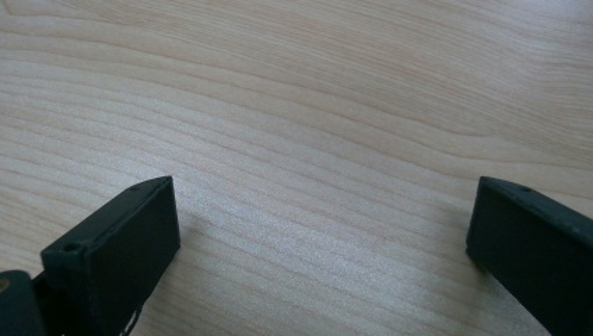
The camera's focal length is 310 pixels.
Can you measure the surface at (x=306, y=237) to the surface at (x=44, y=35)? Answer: 15.2 cm
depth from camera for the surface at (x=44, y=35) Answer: 14.0 cm
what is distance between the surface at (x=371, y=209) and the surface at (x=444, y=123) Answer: 4.7 cm
